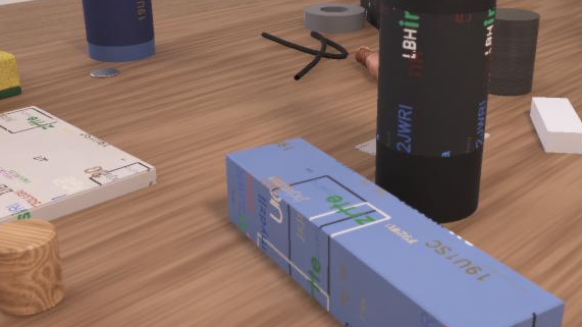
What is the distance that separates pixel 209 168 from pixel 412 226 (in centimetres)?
19.1

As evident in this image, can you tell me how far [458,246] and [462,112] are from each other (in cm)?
10.0

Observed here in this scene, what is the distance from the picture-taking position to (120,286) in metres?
0.357

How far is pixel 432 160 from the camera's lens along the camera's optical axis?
0.392 m

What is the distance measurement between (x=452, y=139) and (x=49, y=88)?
0.383m

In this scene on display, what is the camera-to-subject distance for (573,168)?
1.547 ft

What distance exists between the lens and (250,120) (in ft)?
1.839

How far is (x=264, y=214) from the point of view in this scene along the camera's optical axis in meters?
0.372

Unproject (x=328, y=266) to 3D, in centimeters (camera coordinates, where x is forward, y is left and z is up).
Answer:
(32.4, -1.6, -4.4)

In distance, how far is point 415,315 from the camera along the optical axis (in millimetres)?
272

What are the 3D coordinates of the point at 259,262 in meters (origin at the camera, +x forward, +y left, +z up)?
(0.374, 0.015, -0.049)

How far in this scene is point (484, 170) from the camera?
471mm

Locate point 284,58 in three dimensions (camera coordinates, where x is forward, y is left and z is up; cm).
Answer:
(71.7, 0.6, 10.0)

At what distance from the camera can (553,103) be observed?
54.3 cm

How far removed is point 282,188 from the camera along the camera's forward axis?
358 mm
